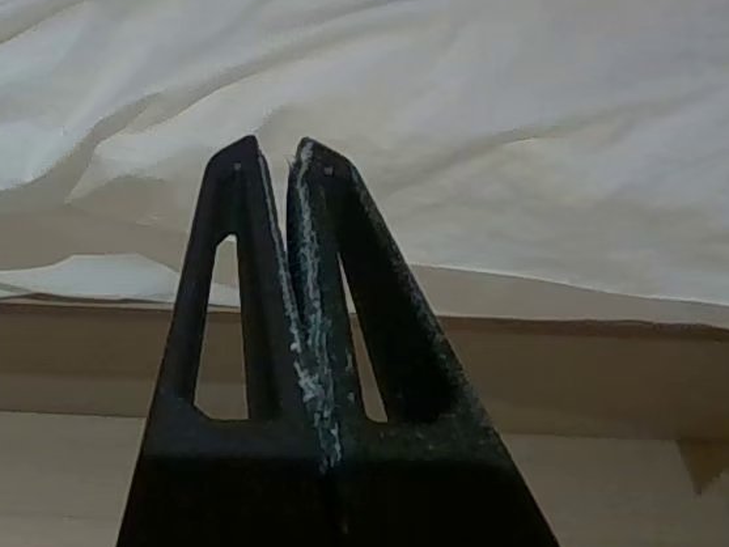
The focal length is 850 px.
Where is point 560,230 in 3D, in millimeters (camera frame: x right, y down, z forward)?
(131, -30, 608)

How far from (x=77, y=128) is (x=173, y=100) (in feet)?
0.223

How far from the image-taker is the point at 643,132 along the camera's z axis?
574mm

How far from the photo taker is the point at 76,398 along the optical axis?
971 millimetres

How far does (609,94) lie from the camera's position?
0.565 metres

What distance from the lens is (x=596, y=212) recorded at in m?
0.597

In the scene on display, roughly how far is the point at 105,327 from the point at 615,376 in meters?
0.544

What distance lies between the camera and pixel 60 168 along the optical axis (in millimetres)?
549

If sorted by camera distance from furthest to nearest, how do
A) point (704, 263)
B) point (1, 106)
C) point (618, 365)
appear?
point (618, 365) > point (704, 263) > point (1, 106)

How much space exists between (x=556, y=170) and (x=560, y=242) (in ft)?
0.196

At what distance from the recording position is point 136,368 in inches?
36.42

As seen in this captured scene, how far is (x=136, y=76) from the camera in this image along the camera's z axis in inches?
21.21

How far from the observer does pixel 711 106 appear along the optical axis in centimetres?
57.6

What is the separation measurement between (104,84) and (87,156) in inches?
2.04

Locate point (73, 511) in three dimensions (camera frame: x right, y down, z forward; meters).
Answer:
(-0.322, 0.264, 0.917)

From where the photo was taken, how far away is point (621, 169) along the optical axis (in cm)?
58.0

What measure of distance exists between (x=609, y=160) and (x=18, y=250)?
443 mm

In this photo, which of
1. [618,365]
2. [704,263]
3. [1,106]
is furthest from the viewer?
[618,365]

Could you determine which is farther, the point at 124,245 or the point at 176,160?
the point at 124,245

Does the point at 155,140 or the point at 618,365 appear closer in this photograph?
the point at 155,140

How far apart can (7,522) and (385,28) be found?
691mm

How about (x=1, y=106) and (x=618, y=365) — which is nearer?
(x=1, y=106)

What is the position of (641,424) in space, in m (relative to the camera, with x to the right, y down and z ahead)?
(0.310, 0.171, 1.050)
